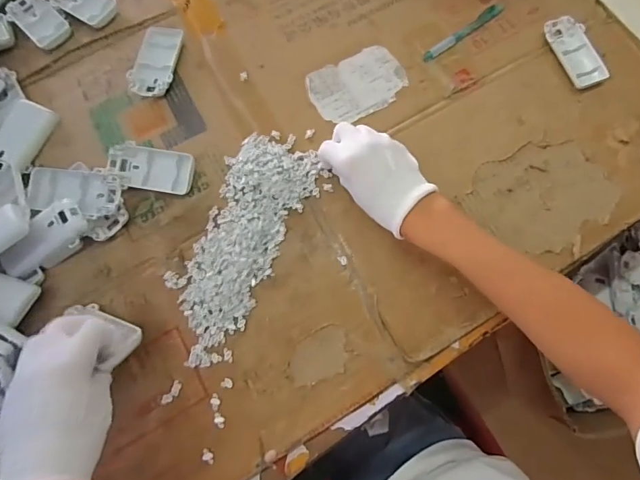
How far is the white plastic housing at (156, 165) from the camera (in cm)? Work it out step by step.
Endpoints: (107, 162), (194, 175)
Physical size ~ 9.8 cm
Apparent size = sqrt((194 - 107)**2 + (175 - 162)**2) = 88 px
Focal length ~ 420 px
Depth = focal length * physical size / apparent size = 420 * 9.8 / 88 = 46.8 cm
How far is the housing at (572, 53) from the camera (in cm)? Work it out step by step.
Endpoints: (556, 18), (594, 86)
Physical size ~ 9.6 cm
Apparent size = sqrt((594 - 556)**2 + (86 - 18)**2) = 78 px
Depth = focal length * physical size / apparent size = 420 * 9.6 / 78 = 51.7 cm
